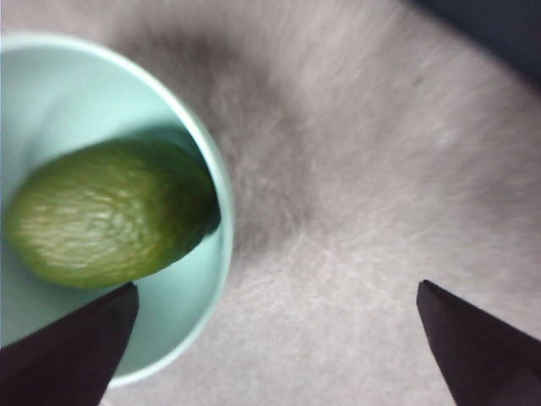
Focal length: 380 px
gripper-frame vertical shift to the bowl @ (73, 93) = up 6 centimetres
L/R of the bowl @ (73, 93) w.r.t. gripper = left
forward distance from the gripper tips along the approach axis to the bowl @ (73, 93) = 5 centimetres
